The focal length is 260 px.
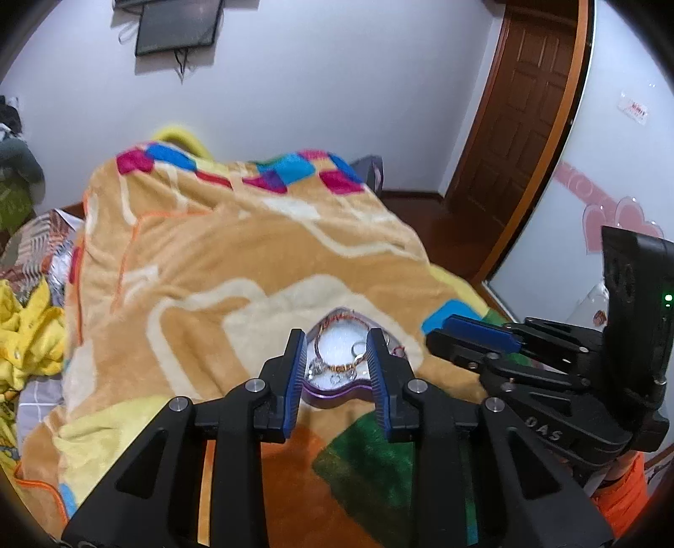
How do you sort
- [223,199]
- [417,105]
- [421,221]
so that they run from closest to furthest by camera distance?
[223,199]
[417,105]
[421,221]

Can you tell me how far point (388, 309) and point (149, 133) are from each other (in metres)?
1.396

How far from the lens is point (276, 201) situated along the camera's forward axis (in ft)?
1.995

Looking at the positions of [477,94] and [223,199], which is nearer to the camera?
[223,199]

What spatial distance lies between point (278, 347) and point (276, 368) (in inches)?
6.51

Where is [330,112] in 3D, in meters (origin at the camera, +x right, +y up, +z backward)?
(-0.038, 0.927, -1.305)

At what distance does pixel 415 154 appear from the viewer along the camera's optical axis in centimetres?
178.5

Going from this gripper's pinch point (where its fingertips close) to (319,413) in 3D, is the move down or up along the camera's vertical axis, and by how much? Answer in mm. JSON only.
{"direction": "down", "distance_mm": 88}

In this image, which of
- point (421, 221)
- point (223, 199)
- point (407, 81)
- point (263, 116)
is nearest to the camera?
point (223, 199)

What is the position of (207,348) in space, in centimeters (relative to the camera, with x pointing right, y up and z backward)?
(-12.5, -7.3, -21.9)

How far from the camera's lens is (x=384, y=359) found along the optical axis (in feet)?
0.307

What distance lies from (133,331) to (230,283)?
5.08 inches

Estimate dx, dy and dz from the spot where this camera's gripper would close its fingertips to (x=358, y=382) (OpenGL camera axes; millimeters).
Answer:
(18, -57, -70)

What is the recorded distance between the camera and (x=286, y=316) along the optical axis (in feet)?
0.918

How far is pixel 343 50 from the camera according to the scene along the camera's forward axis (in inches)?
40.71

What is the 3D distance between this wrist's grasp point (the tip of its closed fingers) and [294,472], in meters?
0.119

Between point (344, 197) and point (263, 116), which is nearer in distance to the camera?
point (344, 197)

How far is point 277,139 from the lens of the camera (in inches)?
51.08

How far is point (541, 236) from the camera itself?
2.938ft

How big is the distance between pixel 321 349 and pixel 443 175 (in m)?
2.264

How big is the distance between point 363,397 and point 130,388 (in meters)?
0.219

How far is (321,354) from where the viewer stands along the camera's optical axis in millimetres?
233

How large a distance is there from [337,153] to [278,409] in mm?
1654

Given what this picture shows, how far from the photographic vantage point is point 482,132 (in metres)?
1.582

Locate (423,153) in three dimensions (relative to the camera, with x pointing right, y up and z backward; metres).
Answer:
(0.678, 0.929, -1.802)

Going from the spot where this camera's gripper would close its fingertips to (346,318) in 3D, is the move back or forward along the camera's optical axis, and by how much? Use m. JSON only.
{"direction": "forward", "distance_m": 0.130}

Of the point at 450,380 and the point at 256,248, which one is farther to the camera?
the point at 256,248
